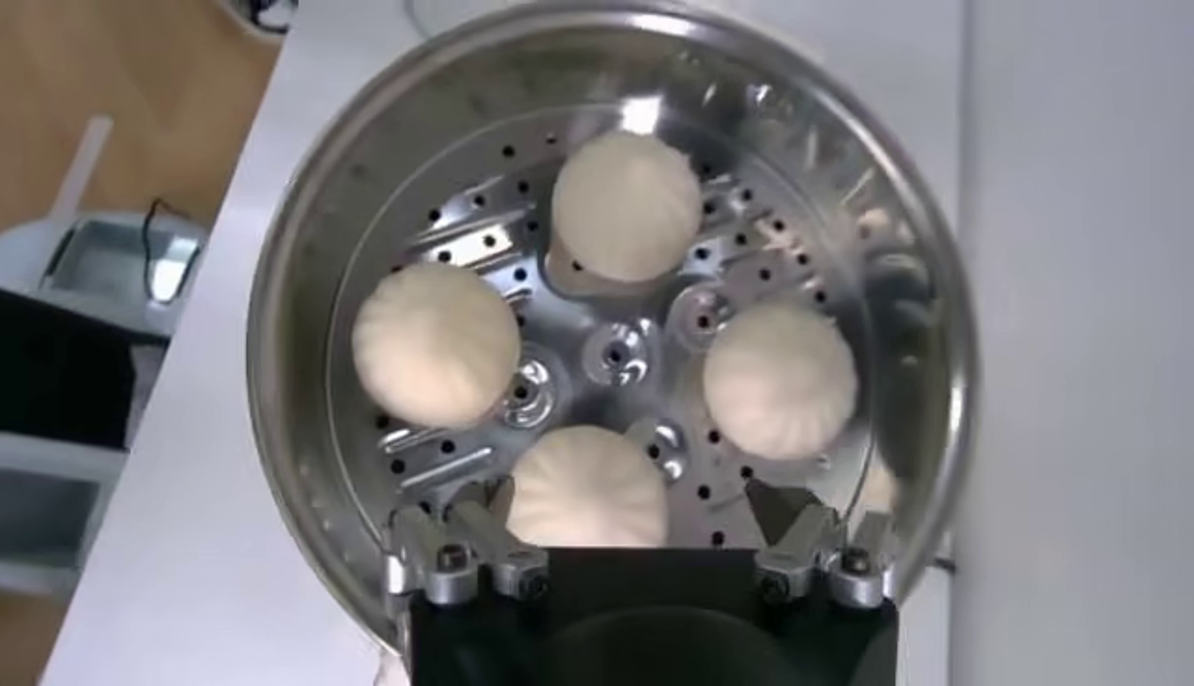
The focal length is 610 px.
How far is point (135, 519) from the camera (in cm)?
40.2
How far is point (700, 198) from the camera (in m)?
0.31
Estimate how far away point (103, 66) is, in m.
1.24
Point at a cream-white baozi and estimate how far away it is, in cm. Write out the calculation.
Pixel: (437, 343)
Edge pixels: (377, 288), (493, 404)
Size in pixels = √((493 − 377)² + (404 − 288)²) = 164 px
Physical size ≈ 7.3 cm
Distance from the camera = focal length × physical size / size in pixels = 610 × 7.3 / 164 = 27.2 cm
